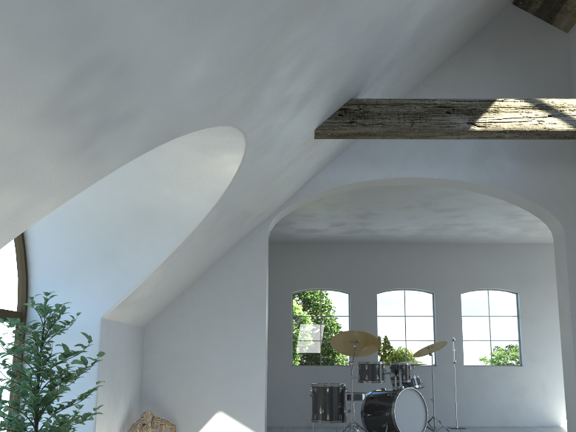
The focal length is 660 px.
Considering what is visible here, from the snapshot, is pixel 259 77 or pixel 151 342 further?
pixel 151 342

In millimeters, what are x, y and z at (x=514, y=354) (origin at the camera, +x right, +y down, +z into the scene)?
(3681, 2256, 10499)

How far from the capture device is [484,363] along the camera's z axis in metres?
10.5

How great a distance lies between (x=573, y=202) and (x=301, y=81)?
3254 millimetres

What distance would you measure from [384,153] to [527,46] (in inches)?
66.2

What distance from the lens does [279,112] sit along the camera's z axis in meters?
3.71

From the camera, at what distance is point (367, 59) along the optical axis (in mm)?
4133

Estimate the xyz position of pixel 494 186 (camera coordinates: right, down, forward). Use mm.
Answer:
(1811, -263, 5706)

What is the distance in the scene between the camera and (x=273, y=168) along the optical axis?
4.54 metres

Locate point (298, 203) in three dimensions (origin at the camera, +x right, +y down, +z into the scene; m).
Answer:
(0.09, -0.11, 5.81)

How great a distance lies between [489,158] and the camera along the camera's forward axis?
576cm

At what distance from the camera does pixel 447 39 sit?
5.32m

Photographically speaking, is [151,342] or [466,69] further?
[466,69]

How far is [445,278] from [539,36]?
541 centimetres

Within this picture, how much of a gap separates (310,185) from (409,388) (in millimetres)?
3674

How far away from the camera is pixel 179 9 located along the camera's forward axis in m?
2.18

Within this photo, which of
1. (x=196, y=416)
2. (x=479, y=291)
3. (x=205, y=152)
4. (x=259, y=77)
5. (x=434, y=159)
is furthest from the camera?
(x=479, y=291)

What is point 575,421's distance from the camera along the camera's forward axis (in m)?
5.33

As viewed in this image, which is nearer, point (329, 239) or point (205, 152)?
point (205, 152)

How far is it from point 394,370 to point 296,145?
194 inches

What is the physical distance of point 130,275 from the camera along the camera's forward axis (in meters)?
4.40

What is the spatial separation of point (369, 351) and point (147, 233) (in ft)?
15.1

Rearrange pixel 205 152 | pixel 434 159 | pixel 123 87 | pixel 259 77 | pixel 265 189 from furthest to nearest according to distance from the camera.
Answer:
pixel 434 159
pixel 265 189
pixel 205 152
pixel 259 77
pixel 123 87
